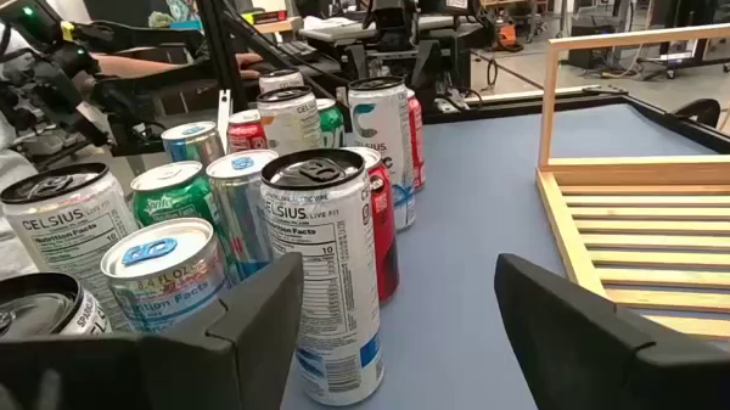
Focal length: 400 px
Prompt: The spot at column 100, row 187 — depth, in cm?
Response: 23.2

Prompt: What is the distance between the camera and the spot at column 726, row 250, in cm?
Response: 34.0

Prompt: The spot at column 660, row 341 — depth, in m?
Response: 0.061

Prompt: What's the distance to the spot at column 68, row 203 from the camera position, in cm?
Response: 21.9

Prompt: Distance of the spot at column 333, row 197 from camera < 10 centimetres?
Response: No

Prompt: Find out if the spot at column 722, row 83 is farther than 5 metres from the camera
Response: No

